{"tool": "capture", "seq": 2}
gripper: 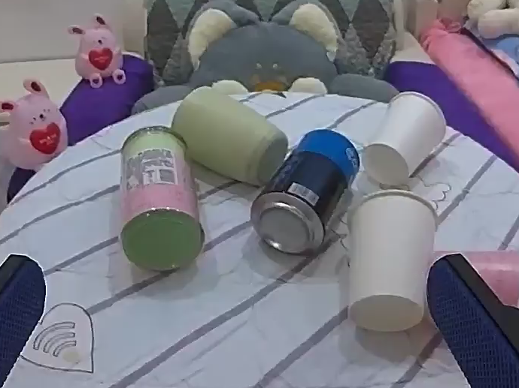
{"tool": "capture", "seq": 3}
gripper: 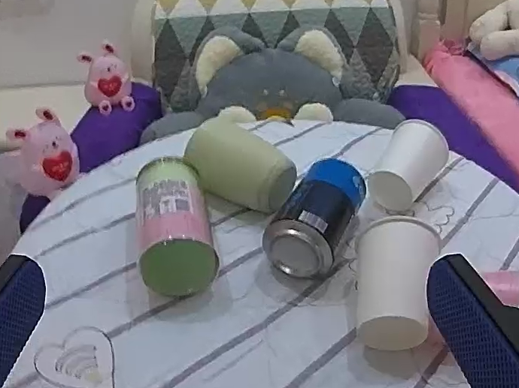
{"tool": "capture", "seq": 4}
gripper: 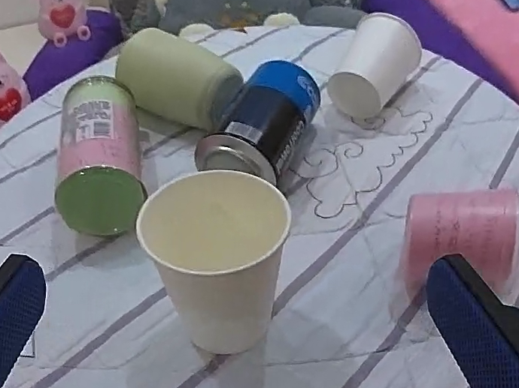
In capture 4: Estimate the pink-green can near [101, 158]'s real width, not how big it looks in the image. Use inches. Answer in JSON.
{"result_in": 2.4}
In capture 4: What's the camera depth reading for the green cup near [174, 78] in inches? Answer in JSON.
{"result_in": 16.0}
